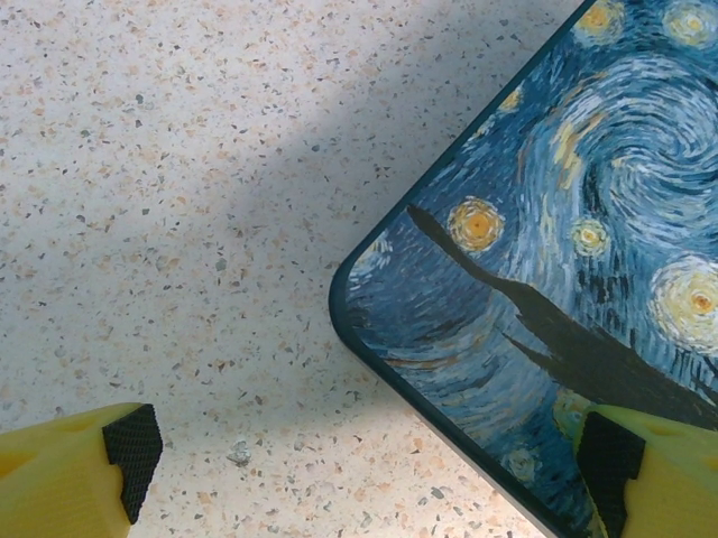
what's the real distance the spot at x=635, y=506 to the spot at x=304, y=363
Answer:
~0.114 m.
How far does the spot at x=265, y=29 lie from the point of view of this shot?
Answer:
~0.198 m.
what is distance of the spot at x=519, y=142 to the camera
Answer:
~0.109 m.
Give the depth of the spot at x=420, y=517 relative to the camera.
Answer:
~0.155 m.
The spot at x=635, y=506 or the spot at x=121, y=374: which one is farther away from the camera?
Answer:
The spot at x=121, y=374.
Judge whether the spot at x=304, y=363 lies more than 0.09 m away from the camera. (Y/N)
Answer:
Y.
